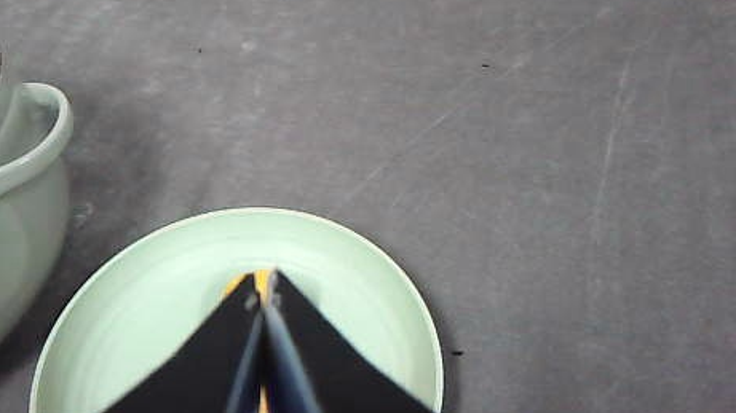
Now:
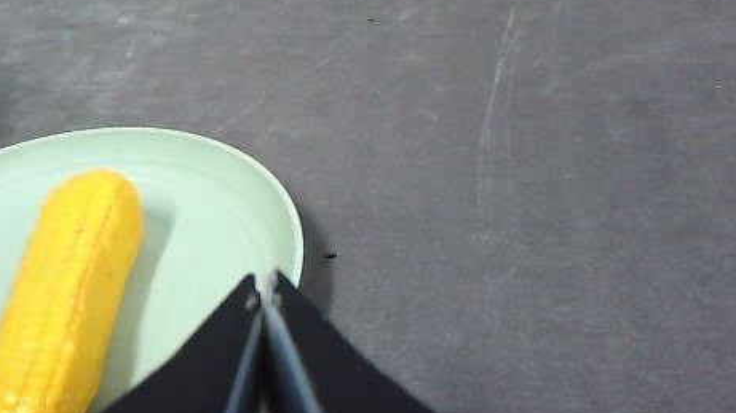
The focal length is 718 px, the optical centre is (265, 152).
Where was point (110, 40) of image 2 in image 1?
[238, 72]
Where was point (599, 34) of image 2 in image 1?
[710, 106]
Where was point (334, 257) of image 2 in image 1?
[460, 354]
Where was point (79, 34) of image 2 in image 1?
[208, 61]
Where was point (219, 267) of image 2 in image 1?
hidden
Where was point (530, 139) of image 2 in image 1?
[637, 236]
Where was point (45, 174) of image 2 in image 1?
[208, 247]
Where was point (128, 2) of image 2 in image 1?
[249, 22]
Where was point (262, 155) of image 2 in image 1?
[390, 230]
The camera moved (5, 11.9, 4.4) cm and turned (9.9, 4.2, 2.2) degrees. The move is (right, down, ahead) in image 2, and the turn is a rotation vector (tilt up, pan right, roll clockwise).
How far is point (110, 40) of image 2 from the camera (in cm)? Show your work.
In image 1: (238, 72)
Lens distortion: small
Corrected for the turn = (238, 72) rotated by (-9.9, -4.2, -2.2) degrees = (184, 198)
Disparity in y = 198 - 40 = 158 px
Pixels from centre = 198 - 152 = 46 px
Depth = (focal length * move down - pixels from centre * move ahead) / disparity = (718 * 11.9 - 46 * 4.4) / 158 = (8544.2 - 202.4) / 158 = 8341.8 / 158 = 52.8 cm
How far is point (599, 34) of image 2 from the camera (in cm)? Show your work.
In image 1: (710, 106)
Lens distortion: small
Corrected for the turn = (710, 106) rotated by (-9.9, -4.2, -2.2) degrees = (641, 214)
Disparity in y = 214 - 34 = 180 px
Pixels from centre = 214 - 152 = 62 px
Depth = (focal length * move down - pixels from centre * move ahead) / disparity = (718 * 11.9 - 62 * 4.4) / 180 = (8544.2 - 272.8) / 180 = 8271.4 / 180 = 46.0 cm
